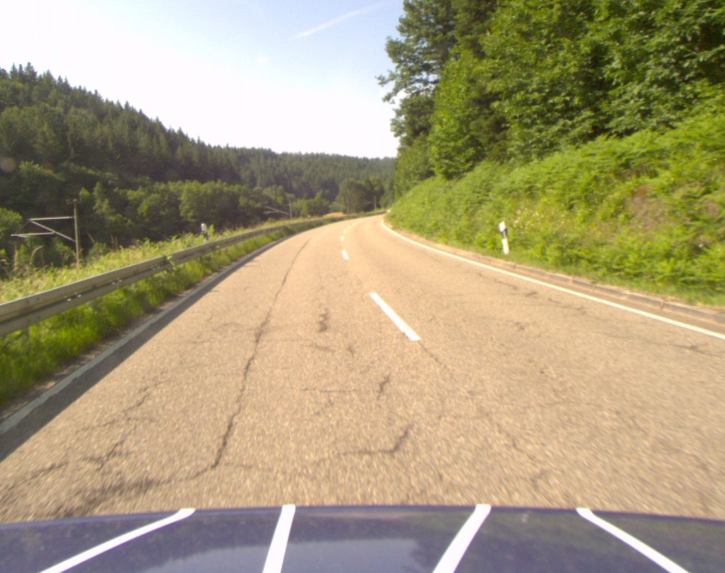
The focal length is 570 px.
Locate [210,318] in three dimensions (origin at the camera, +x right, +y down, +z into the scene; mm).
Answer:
(-2525, 512, 9248)

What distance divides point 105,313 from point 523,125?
18765 millimetres

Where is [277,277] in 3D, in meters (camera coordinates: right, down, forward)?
(-2.29, -0.26, 14.80)

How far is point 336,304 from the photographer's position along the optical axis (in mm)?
11086

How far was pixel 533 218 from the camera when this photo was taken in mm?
18370

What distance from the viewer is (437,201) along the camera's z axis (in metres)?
36.2

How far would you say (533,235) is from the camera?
15.9m

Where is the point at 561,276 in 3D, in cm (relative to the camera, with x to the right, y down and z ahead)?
(424, -28, 1338)

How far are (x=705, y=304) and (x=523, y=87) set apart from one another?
1528 cm

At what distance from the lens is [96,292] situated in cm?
764

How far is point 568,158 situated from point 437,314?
10.7 metres

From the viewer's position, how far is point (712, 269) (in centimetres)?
890

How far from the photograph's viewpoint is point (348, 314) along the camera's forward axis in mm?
9952

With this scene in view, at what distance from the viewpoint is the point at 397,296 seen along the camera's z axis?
1200 centimetres

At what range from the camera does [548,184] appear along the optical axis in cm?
1750

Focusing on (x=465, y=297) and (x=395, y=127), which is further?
(x=395, y=127)

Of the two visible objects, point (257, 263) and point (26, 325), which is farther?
point (257, 263)

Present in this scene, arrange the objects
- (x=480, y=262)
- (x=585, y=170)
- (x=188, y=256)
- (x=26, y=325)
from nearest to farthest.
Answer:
1. (x=26, y=325)
2. (x=188, y=256)
3. (x=585, y=170)
4. (x=480, y=262)

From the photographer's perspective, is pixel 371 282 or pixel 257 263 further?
pixel 257 263

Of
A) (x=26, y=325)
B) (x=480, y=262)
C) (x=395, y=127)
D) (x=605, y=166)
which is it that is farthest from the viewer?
(x=395, y=127)

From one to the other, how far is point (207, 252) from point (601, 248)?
9647 mm

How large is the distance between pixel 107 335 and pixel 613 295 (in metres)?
8.53

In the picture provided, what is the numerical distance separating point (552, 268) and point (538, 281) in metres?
0.63
